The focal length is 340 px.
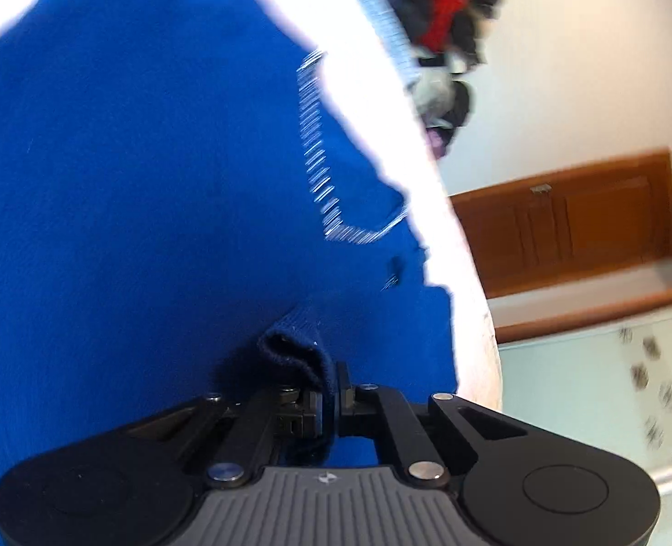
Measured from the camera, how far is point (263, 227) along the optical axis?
16.4 cm

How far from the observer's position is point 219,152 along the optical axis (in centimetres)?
14.5

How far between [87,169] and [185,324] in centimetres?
6.7

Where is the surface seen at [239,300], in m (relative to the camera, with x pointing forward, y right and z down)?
(0.142, -0.041, 0.012)

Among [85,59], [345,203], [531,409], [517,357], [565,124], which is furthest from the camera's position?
[565,124]

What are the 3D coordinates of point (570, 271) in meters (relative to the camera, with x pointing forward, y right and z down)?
(2.140, 1.772, -0.034)

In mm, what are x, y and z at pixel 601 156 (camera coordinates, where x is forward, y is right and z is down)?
(1667, 1772, -795)

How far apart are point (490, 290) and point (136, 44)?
107.10 inches

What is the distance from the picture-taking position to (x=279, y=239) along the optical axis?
0.173 meters

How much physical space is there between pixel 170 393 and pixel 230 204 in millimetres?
85

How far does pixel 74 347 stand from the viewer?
79 mm

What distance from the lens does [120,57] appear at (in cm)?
9.7

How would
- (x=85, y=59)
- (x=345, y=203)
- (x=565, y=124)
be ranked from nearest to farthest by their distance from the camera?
(x=85, y=59), (x=345, y=203), (x=565, y=124)

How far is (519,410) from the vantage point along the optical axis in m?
1.084

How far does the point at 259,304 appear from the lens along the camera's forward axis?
15.2cm

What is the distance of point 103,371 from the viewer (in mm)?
86

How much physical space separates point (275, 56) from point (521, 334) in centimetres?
150.8

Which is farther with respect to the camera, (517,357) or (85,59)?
(517,357)

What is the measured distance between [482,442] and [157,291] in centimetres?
11.0

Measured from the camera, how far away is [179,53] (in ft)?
0.410

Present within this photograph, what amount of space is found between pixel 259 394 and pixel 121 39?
0.148 meters

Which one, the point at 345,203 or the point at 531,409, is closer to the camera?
the point at 345,203

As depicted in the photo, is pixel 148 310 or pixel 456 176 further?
pixel 456 176
